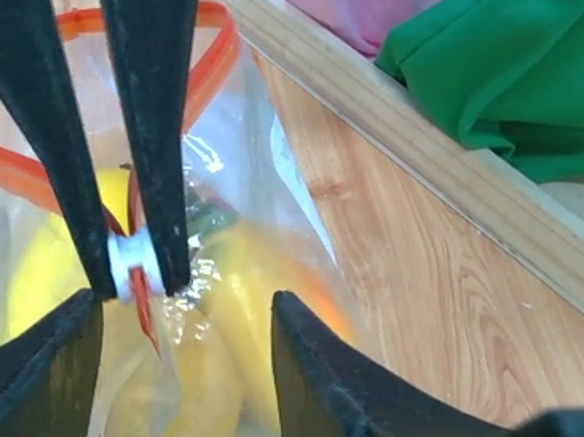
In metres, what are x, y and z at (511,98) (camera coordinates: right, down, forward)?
(0.141, -0.078, 0.423)

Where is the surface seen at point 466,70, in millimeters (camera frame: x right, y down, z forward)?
(109, -93, 407)

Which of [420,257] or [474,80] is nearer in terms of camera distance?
[474,80]

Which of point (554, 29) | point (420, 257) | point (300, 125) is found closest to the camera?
point (554, 29)

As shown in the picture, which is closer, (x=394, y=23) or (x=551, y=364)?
(x=551, y=364)

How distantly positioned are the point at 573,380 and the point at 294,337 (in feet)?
1.230

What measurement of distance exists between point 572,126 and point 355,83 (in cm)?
15.9

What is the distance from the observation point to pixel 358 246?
0.454 metres

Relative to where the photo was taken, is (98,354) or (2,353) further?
(98,354)

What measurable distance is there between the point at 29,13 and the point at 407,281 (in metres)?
0.380

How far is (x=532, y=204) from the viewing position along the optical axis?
17.73 inches

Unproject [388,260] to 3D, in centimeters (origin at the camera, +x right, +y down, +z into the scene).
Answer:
(6.7, 3.0, 45.4)

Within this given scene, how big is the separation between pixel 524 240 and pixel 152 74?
410 mm

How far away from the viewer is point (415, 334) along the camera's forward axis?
421 mm

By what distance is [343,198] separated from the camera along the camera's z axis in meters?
0.480

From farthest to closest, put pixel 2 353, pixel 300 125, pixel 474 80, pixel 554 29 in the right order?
1. pixel 300 125
2. pixel 474 80
3. pixel 554 29
4. pixel 2 353

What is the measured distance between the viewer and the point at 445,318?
43.5 centimetres

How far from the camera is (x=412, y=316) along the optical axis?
430 mm

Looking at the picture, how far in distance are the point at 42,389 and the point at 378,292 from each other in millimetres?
357

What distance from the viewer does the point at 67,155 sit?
11.0 centimetres

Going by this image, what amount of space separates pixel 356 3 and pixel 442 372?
295 millimetres

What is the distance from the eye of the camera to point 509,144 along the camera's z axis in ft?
1.560

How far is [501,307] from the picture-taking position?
452 millimetres
